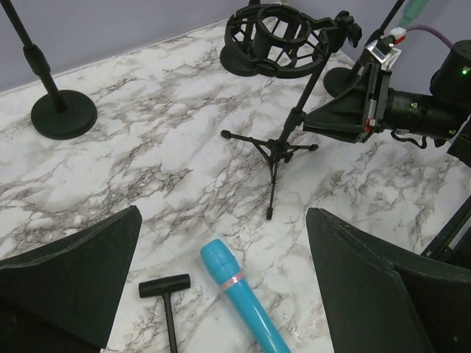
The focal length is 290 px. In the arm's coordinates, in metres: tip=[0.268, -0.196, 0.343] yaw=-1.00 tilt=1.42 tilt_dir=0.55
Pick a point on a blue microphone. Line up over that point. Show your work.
Blue microphone: at (219, 261)
Spot straight below the gripper: (197, 305)
Offset right in the picture ~ 0.026 m
Offset up in the picture ~ 0.055 m
Picture right, in the arm's axes = (cos(yaw), sin(yaw)) = (cos(-1.00), sin(-1.00)) = (0.540, -0.841)
Picture up, in the arm's axes = (-sin(yaw), cos(yaw)) = (0.841, 0.540)
Move = offset right * picture right + offset up * picture up = 0.026 * (0.540, -0.841) + 0.055 * (0.841, 0.540) = (0.060, 0.008) m
Goal = tip + move = (0.268, -0.196) + (0.060, 0.008) = (0.328, -0.188) m
Distance to move = sqrt(0.060**2 + 0.008**2) = 0.061 m
Already lined up (within 0.02 m)? 0.061 >= 0.02, so no
